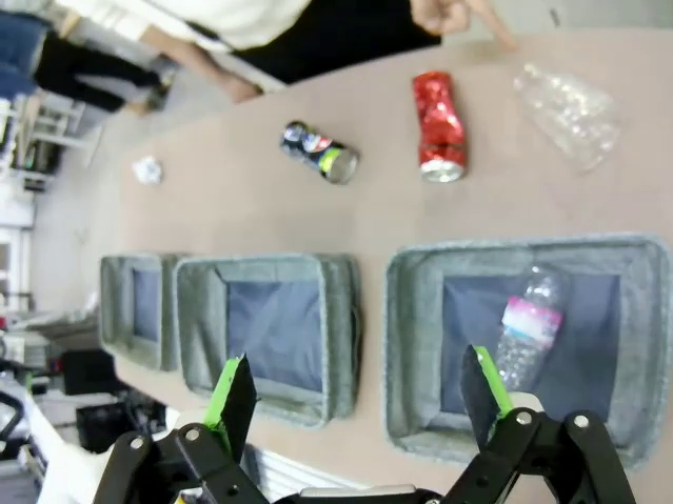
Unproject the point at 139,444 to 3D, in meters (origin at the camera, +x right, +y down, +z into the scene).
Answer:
(-0.056, 0.054, 0.090)

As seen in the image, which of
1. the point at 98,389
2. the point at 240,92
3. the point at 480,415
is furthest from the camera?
the point at 98,389

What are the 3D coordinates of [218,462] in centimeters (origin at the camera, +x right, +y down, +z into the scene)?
(-3.1, 5.5, 8.8)

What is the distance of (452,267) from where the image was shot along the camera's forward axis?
0.421m

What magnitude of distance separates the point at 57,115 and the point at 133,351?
167.04 inches

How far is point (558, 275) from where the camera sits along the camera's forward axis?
1.171ft

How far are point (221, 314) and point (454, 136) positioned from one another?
457 millimetres

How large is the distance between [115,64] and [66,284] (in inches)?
95.75

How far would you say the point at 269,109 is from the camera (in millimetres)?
613

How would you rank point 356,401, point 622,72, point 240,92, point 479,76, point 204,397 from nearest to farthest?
point 622,72 < point 479,76 < point 356,401 < point 204,397 < point 240,92

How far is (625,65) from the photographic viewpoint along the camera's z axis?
32.0 cm

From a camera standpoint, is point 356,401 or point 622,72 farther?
point 356,401

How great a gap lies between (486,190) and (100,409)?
276.7cm

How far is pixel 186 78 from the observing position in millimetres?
2372

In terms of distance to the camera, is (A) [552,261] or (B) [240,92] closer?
(A) [552,261]

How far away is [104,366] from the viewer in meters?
1.626

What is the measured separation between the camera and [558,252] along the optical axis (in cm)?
35.0

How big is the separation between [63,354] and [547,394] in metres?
1.891

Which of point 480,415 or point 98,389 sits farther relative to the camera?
point 98,389

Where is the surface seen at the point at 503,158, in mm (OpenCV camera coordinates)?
(191, -108, 406)

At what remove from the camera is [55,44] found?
1682 millimetres

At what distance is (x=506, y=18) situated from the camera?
1.216 metres

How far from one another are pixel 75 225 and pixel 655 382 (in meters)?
4.213
